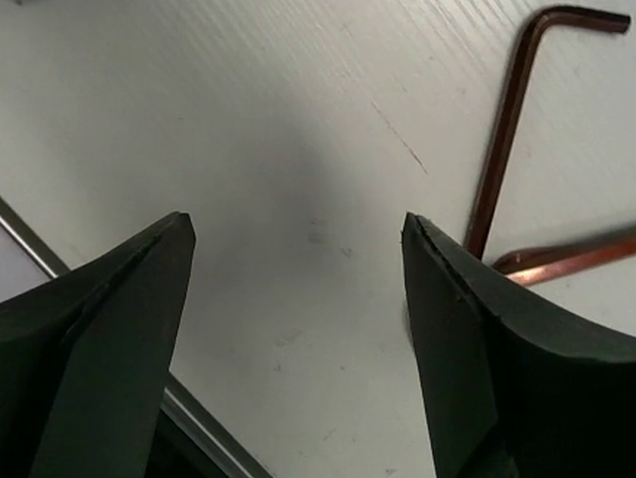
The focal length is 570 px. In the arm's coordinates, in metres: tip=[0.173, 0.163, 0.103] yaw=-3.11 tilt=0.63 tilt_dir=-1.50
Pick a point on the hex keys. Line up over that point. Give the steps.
Hex keys: at (513, 118)
Going straight down, the gripper lands at: (312, 146)
Gap right in the picture ≈ 0.080 m
Gap up in the picture ≈ 0.014 m
Picture right, in the arm's axes = (cos(yaw), sin(yaw)) = (cos(-3.11), sin(-3.11)) = (-1.000, -0.032)
Picture up, in the arm's axes = (-sin(yaw), cos(yaw)) = (0.032, -1.000)
Move = gap right * picture right + gap up * picture up = 0.080 * (-1.000, -0.032) + 0.014 * (0.032, -1.000) = (-0.080, -0.017) m
Goal = tip + move = (0.173, 0.163) + (-0.080, -0.017) = (0.093, 0.146) m
Distance to move = sqrt((-0.080)^2 + (-0.017)^2) = 0.082 m
Lined up before the move (within 0.02 m)? 0.082 >= 0.02, so no
